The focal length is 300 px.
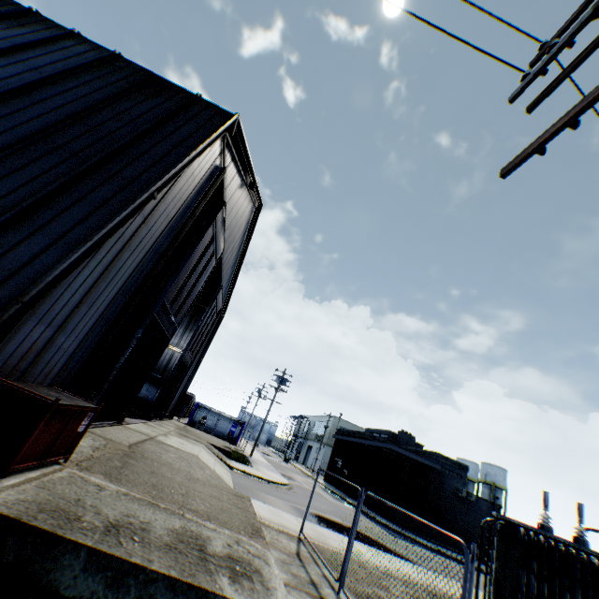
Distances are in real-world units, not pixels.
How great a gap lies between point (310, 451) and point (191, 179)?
61835 millimetres

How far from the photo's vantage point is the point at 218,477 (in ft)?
41.7

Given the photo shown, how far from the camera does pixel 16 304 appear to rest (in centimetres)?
494

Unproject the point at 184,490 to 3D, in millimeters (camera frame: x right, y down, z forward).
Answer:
(-2976, 4968, 7773)

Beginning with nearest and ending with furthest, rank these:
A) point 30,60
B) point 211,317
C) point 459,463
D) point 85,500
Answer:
1. point 85,500
2. point 30,60
3. point 211,317
4. point 459,463

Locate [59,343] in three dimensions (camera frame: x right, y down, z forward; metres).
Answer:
(-5.72, 1.04, 7.14)

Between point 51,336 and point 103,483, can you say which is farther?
point 51,336

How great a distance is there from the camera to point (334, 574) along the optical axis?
291 inches

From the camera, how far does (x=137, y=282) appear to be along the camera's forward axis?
9.59m

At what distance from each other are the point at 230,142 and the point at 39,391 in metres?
10.1

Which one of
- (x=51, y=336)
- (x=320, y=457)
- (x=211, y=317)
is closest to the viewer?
(x=51, y=336)

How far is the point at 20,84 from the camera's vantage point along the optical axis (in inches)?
303

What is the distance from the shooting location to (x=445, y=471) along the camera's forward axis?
29.8 m

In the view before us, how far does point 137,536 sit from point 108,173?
745 cm

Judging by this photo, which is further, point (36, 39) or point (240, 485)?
point (240, 485)

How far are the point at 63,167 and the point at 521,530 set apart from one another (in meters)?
14.6

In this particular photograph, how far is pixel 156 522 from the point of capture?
523cm

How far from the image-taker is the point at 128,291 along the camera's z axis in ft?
30.6

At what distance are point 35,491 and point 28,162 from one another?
6.63 m

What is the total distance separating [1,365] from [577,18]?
34.3 ft

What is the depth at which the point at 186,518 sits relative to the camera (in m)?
6.02

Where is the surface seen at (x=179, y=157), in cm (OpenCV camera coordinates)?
(-335, -395, 834)

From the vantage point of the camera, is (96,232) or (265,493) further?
(265,493)
